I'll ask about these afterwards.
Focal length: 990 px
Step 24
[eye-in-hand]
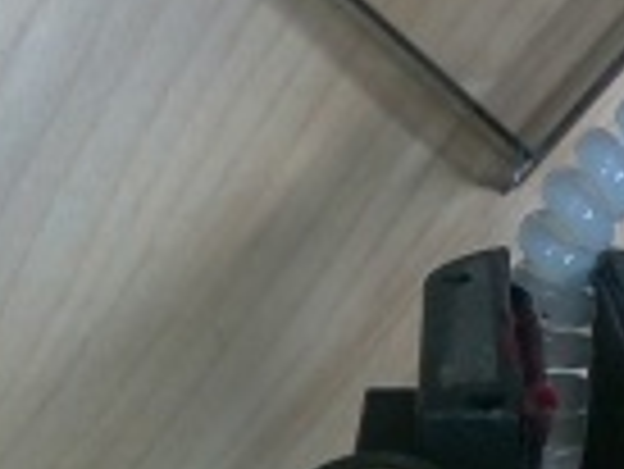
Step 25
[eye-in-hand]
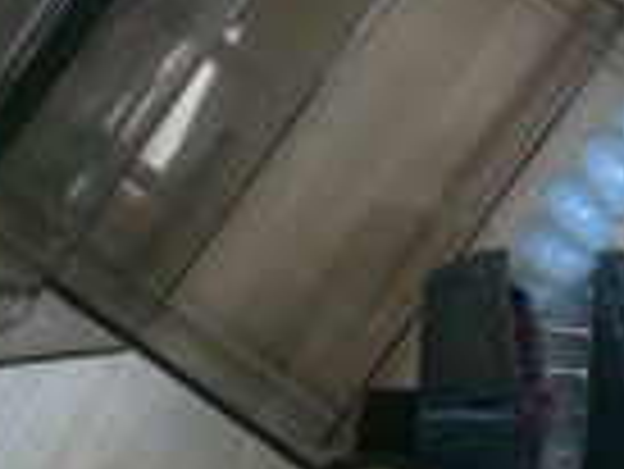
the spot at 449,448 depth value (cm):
7
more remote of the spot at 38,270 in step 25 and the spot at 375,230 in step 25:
spot at 375,230 in step 25
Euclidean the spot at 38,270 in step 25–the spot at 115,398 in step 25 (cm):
5
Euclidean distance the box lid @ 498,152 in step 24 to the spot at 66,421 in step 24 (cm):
9
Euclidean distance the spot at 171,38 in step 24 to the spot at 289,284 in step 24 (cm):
4
